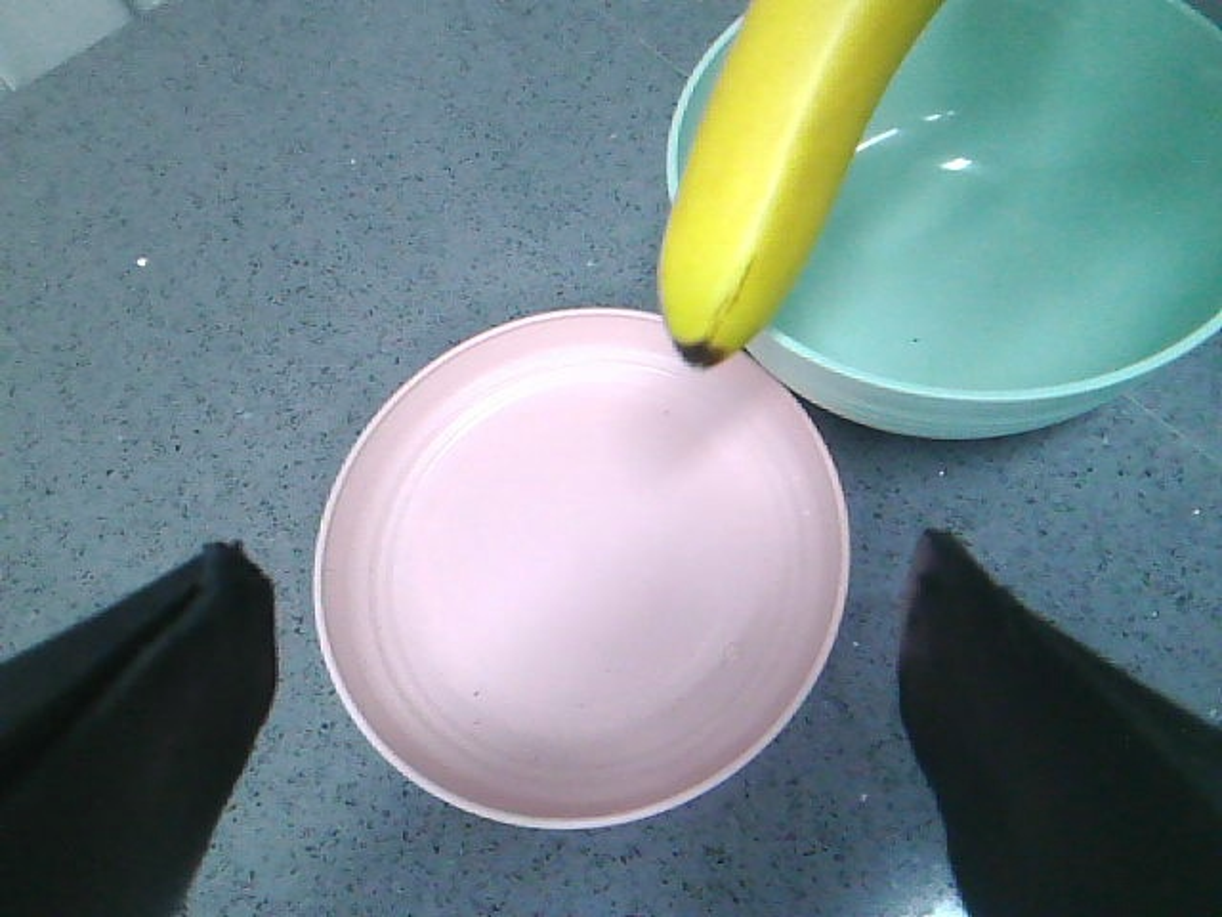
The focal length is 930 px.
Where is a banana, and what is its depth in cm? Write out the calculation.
Location: (812, 65)
Edge pixels: (702, 122), (836, 192)
Apparent size = √((836 - 702)² + (192 - 122)²) = 151 px
Real size ≈ 3.8 cm
Distance = focal length × real size / apparent size = 930 × 3.8 / 151 = 23.4 cm
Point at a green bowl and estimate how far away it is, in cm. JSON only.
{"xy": [1016, 258], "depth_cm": 38.6}
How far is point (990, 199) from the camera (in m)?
0.400
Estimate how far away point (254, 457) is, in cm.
40.7
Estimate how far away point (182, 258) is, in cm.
46.8
